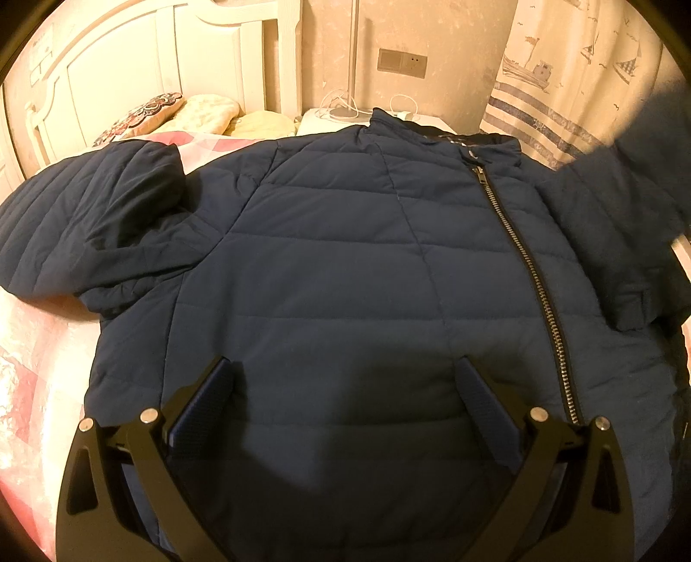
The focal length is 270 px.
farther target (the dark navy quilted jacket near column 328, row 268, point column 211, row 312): the dark navy quilted jacket near column 328, row 268
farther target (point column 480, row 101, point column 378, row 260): point column 480, row 101
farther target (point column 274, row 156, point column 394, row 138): point column 394, row 138
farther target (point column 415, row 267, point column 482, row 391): point column 415, row 267
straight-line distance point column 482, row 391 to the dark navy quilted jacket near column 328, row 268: 94 millimeters
